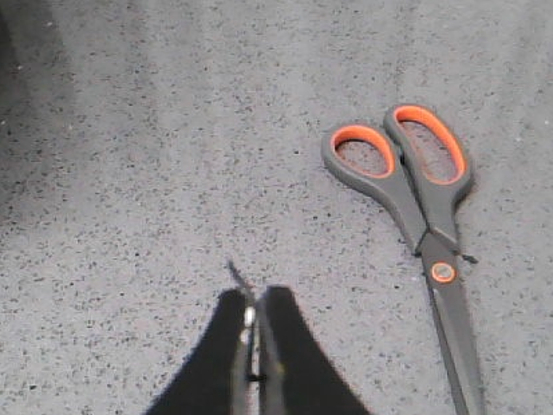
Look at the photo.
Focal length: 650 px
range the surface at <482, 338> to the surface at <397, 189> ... 8 cm.
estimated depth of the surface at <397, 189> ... 34 cm.
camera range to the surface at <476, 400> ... 28 cm.
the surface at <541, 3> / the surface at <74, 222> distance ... 36 cm.
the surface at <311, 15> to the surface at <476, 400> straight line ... 29 cm.
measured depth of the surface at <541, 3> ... 48 cm.
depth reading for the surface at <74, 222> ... 34 cm.
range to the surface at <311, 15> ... 47 cm.
